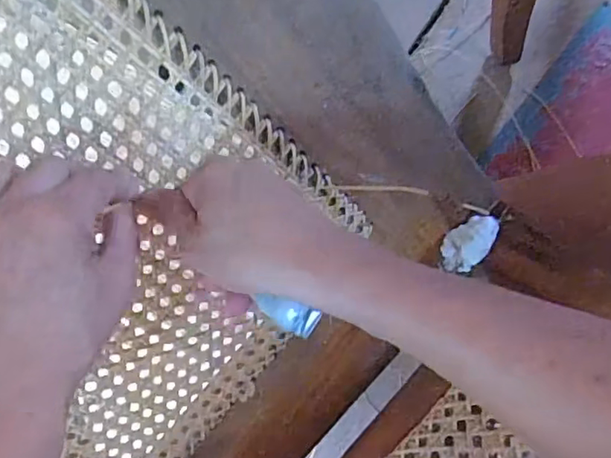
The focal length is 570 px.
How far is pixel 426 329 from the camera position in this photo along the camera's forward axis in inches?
10.11

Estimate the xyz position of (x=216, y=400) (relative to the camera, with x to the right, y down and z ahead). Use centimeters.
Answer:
(-6.9, 13.3, 44.0)

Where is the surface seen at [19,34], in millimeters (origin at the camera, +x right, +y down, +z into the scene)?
(-146, -100, 291)

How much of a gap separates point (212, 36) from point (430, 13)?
58.3cm

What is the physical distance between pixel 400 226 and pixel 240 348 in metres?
0.159

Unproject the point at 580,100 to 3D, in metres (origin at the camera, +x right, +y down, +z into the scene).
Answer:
(0.386, -0.181, 0.797)

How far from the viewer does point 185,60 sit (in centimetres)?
33.2

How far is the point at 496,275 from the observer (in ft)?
1.505

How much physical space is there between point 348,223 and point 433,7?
530 mm

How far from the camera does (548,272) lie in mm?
422

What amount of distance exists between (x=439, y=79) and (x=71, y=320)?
699 millimetres

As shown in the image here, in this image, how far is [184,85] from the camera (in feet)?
1.107

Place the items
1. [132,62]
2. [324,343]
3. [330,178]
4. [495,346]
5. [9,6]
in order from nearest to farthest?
1. [495,346]
2. [9,6]
3. [132,62]
4. [330,178]
5. [324,343]

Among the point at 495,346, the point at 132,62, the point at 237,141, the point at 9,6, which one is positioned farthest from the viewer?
the point at 237,141

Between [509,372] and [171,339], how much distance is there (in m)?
0.245

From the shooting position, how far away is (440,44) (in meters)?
0.835

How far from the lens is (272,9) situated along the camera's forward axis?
346 millimetres

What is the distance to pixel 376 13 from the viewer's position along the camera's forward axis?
1.234 ft

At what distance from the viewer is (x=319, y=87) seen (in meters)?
0.380

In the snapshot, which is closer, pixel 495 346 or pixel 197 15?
pixel 495 346

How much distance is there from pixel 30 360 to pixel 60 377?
0.050ft

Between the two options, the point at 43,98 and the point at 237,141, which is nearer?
the point at 43,98

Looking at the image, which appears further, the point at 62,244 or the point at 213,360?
the point at 213,360
